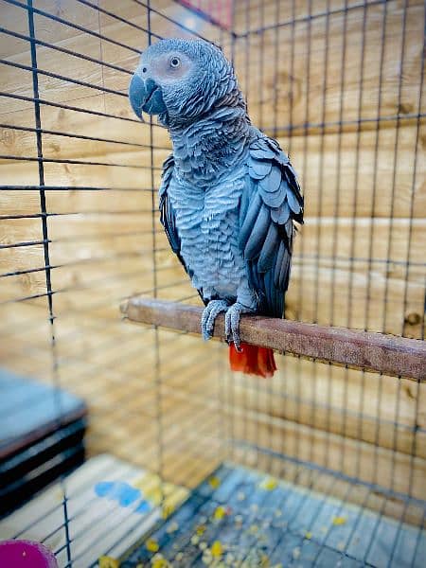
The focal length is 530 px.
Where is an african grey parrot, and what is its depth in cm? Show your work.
Location: (220, 189)
Endpoints: (180, 39), (271, 374)
Size in pixels = sqrt((271 - 180)^2 + (374 - 39)^2) = 347 px
Real size ≈ 30.0 cm
Distance = focal length * real size / size in pixels = 530 * 30.0 / 347 = 45.8 cm
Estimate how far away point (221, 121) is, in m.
0.440
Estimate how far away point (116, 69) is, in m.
0.435
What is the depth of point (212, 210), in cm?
45.8
